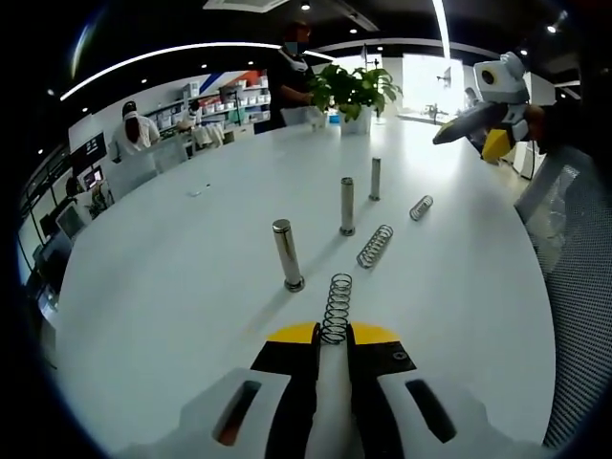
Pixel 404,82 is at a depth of 3064 mm.
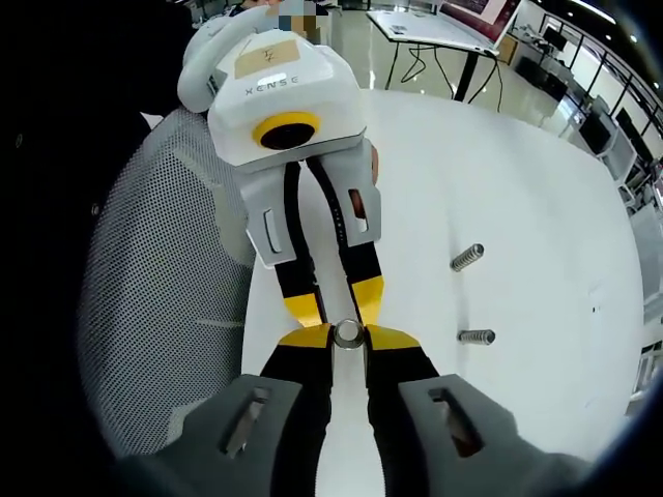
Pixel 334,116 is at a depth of 73 mm.
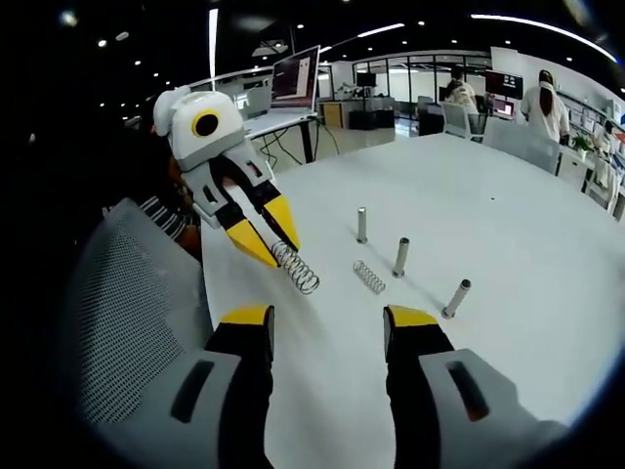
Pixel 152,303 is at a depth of 166 mm.
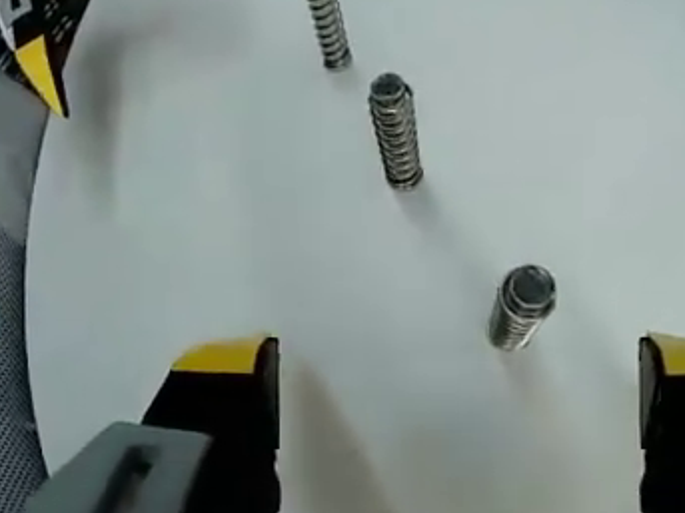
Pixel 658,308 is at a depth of 134 mm.
